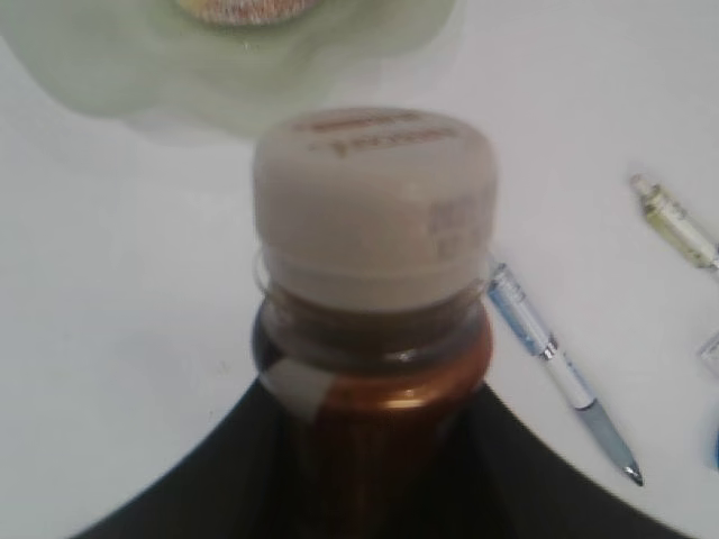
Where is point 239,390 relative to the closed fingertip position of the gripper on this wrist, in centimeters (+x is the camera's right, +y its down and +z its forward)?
(-6.2, 3.6, 15.2)

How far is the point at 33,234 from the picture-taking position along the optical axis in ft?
0.847

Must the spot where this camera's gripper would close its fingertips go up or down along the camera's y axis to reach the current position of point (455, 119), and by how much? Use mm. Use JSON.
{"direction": "up", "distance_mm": 95}

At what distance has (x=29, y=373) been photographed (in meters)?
0.264

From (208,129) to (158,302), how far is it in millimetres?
86

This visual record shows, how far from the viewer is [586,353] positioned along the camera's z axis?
0.284m

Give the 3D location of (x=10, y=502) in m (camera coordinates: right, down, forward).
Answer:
(-0.169, 0.121, 0.268)

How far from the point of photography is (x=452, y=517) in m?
0.090

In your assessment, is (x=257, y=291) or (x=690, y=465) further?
(x=690, y=465)

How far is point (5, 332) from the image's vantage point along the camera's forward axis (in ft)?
0.858

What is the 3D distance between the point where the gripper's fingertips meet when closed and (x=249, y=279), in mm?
159

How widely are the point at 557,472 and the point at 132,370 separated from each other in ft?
0.777

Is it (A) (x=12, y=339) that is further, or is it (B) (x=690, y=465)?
(B) (x=690, y=465)

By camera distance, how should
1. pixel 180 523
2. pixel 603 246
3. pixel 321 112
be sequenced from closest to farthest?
pixel 180 523
pixel 321 112
pixel 603 246

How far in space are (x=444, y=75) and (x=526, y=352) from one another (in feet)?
0.469

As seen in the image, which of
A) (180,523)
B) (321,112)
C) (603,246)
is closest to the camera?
(180,523)

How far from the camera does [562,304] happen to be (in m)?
0.281

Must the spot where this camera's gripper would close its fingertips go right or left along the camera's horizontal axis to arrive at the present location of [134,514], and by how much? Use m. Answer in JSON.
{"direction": "left", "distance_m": 0.029}

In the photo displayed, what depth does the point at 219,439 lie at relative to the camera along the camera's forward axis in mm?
86

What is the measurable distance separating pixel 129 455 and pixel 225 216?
0.412 feet

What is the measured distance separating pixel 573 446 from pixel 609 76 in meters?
0.187

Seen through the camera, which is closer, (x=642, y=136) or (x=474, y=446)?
(x=474, y=446)

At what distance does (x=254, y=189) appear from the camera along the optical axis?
0.260 metres

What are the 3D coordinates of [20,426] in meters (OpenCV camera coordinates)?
(-0.162, 0.083, 0.266)

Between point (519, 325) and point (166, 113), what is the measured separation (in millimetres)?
196

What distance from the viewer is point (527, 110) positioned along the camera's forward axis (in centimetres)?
27.0

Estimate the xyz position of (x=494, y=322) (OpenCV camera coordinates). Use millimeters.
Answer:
(68, 36, 279)
